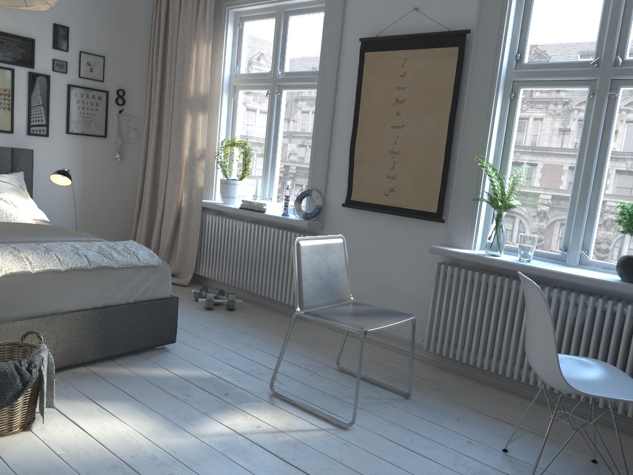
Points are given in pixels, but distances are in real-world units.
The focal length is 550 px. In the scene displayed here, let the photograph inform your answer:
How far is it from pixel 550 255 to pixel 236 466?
81.2 inches

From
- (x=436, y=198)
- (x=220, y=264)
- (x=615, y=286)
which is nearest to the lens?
(x=615, y=286)

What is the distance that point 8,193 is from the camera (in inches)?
159

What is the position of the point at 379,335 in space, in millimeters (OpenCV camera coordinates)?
(431, 598, 3727)

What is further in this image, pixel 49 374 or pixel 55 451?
pixel 49 374

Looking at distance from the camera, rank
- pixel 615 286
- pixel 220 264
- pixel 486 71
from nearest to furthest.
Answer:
1. pixel 615 286
2. pixel 486 71
3. pixel 220 264

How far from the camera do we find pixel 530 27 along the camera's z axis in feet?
10.2

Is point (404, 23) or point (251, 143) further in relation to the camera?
point (251, 143)

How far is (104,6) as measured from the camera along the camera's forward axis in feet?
15.7

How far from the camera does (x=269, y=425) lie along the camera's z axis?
2.44 metres

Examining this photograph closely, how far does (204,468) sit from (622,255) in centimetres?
233

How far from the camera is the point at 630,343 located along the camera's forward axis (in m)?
2.77

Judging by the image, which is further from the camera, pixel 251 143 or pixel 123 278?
pixel 251 143

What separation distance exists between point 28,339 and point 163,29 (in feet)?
10.4

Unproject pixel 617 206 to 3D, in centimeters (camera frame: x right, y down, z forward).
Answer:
(149, -20, 271)

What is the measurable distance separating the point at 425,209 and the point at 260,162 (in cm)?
170

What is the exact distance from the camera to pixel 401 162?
11.6ft

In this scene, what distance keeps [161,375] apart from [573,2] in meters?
2.97

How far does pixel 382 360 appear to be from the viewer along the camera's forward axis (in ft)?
11.2

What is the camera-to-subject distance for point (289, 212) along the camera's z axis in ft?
14.2

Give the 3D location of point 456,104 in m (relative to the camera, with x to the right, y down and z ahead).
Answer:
(0.83, -0.85, 3.26)

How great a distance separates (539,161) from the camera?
312 cm

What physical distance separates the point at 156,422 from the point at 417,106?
2.35 meters
